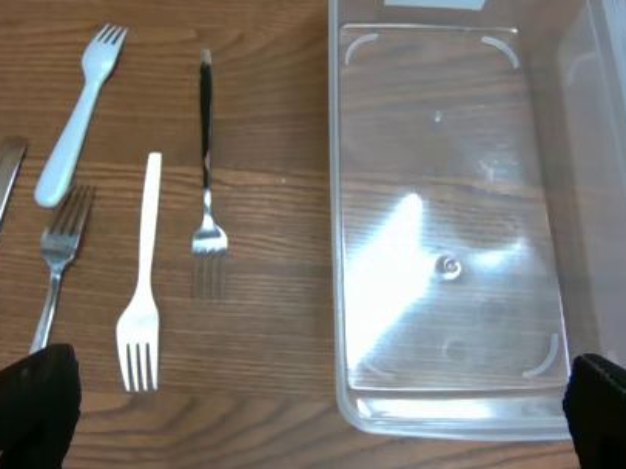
**Question:** Distance from the jaw tips to the white plastic utensil near (102,51) along the approach axis? Round it.
**Answer:** 13 inches

**Question:** lateral offset of the white plastic utensil near (102,51) from the gripper fingers? Round it.
**Answer:** 7 inches to the left

